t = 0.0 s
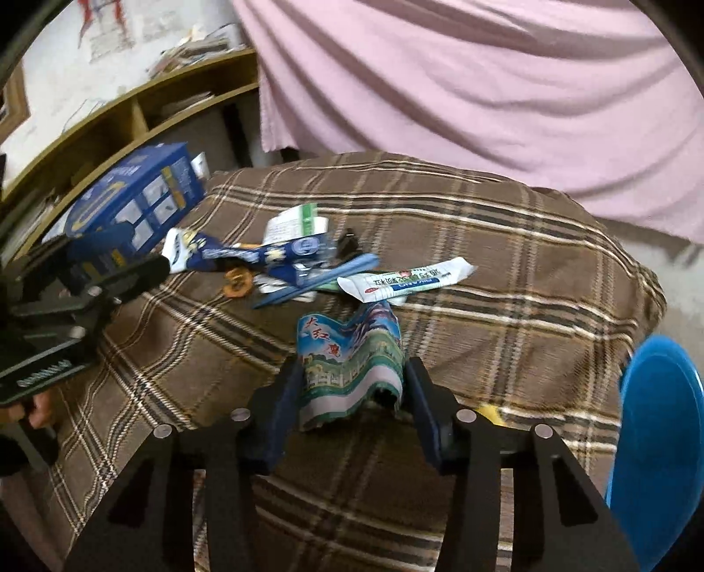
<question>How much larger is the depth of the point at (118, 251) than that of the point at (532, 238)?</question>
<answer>approximately 4.1 centimeters</answer>
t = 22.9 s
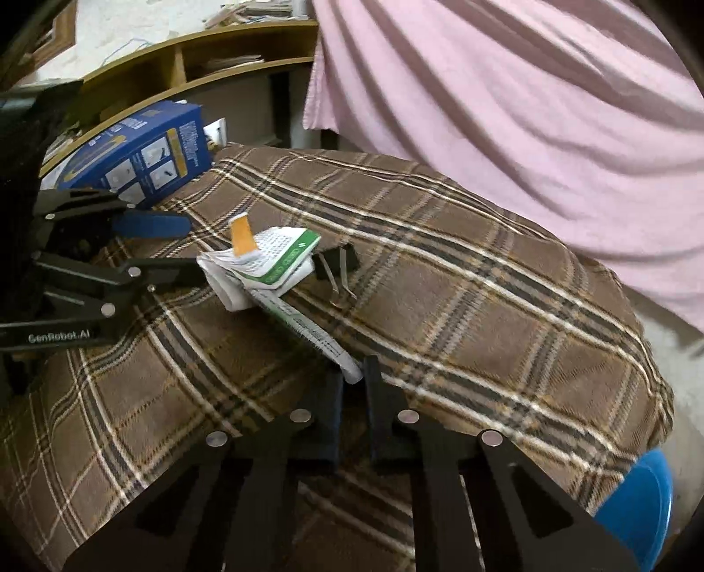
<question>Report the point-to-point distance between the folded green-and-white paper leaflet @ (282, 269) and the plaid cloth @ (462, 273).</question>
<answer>approximately 9.5 centimeters</answer>
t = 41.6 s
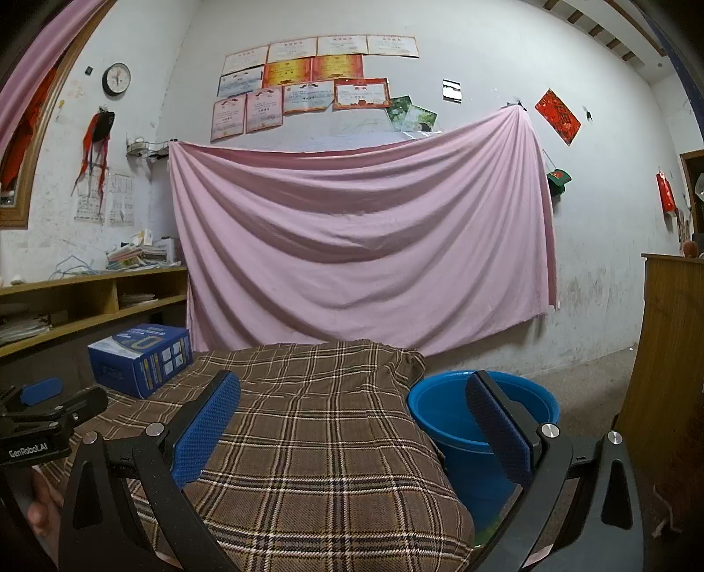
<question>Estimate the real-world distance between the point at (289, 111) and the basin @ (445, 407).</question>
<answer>approximately 138.1 centimeters</answer>
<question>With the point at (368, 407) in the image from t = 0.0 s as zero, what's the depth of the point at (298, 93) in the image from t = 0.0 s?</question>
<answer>approximately 55.6 centimeters</answer>
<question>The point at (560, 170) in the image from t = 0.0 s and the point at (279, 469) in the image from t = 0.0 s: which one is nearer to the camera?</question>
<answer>the point at (279, 469) in the image from t = 0.0 s</answer>
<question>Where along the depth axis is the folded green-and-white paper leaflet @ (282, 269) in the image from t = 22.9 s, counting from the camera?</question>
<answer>approximately 14.2 centimeters</answer>
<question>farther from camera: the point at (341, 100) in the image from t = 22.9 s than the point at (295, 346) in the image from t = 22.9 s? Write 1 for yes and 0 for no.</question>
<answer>1</answer>
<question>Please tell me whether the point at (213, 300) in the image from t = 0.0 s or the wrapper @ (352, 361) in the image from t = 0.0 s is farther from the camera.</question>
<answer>the point at (213, 300) in the image from t = 0.0 s</answer>
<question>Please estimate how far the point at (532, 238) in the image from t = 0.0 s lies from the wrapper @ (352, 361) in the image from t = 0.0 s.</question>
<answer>approximately 13.7 centimeters</answer>
